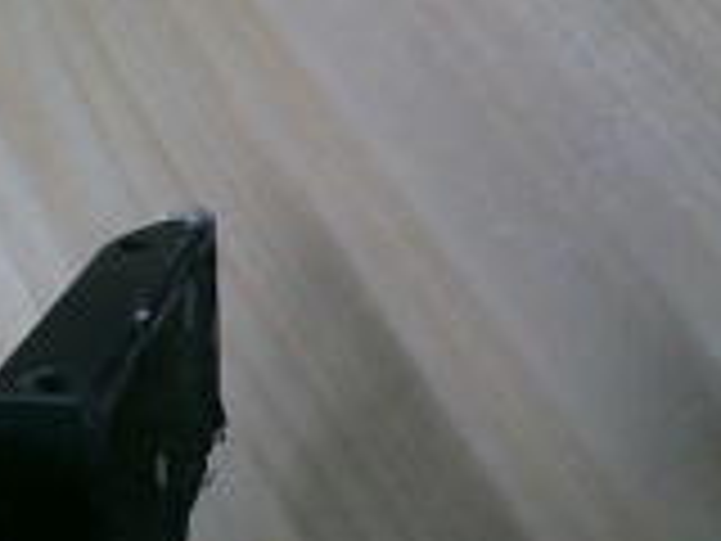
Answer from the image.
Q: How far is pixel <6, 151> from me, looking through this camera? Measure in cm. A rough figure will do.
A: approximately 14 centimeters
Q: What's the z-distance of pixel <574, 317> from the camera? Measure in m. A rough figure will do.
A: approximately 0.12 meters
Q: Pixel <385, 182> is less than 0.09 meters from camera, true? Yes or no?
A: no
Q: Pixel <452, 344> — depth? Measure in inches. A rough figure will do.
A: approximately 5 inches
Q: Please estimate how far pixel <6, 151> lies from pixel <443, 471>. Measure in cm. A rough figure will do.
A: approximately 8 centimeters
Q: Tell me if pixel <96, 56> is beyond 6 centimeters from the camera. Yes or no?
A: yes
